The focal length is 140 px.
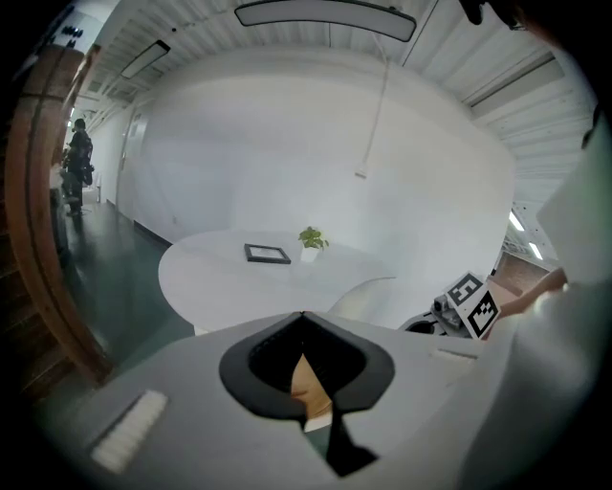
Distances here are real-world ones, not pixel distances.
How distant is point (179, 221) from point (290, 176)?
1.37m

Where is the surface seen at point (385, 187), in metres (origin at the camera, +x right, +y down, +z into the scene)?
(0.644, -0.435, 0.993)

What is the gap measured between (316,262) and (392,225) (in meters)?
0.83

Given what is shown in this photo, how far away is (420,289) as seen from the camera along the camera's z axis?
111.9cm

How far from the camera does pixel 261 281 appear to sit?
1.203 ft

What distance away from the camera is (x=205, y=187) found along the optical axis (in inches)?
47.60

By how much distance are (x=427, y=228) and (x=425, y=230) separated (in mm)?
34

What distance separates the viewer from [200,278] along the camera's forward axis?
0.29 meters

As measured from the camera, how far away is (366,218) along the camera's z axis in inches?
42.12

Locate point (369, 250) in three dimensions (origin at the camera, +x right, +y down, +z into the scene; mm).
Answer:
(545, 61, 1118)

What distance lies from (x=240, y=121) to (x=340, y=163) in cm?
99.2

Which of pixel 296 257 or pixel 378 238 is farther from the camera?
pixel 378 238

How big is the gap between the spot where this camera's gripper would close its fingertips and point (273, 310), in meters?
0.21

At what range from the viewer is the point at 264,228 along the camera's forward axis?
1211mm

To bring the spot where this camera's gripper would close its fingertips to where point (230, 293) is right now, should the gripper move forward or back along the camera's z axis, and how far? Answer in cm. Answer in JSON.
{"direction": "forward", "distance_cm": 17.9}

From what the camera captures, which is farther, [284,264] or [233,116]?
[233,116]

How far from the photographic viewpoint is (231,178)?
1154 millimetres

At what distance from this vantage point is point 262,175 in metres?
1.11

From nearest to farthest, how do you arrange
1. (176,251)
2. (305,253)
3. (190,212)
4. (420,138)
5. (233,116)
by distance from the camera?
(176,251), (305,253), (420,138), (233,116), (190,212)

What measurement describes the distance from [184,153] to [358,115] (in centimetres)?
176.2

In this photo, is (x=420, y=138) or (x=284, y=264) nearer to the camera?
(x=284, y=264)

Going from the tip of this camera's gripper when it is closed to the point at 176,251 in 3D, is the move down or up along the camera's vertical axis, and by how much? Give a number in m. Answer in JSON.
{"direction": "up", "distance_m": 0.029}

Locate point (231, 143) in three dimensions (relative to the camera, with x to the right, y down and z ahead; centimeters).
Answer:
(-64.6, -90.8, 107.8)

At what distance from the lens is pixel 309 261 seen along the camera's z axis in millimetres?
582

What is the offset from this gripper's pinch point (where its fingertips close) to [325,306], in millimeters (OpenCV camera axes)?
(49, 110, 238)

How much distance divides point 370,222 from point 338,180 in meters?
0.42

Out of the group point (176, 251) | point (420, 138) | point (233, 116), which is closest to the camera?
point (176, 251)
